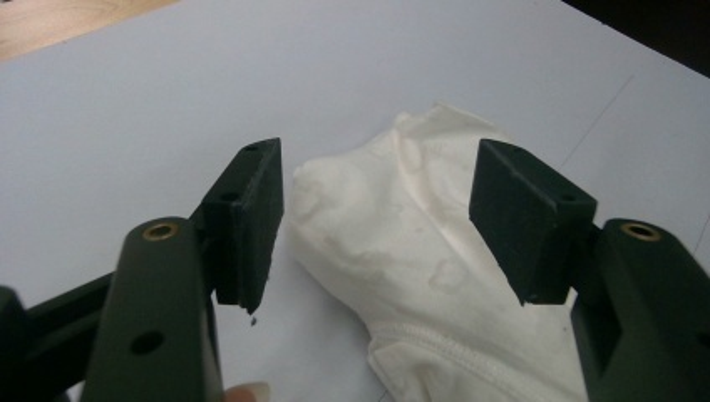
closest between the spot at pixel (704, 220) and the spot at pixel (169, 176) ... The spot at pixel (169, 176)
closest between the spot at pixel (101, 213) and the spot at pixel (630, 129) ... The spot at pixel (101, 213)
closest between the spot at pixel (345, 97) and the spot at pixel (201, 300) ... The spot at pixel (201, 300)
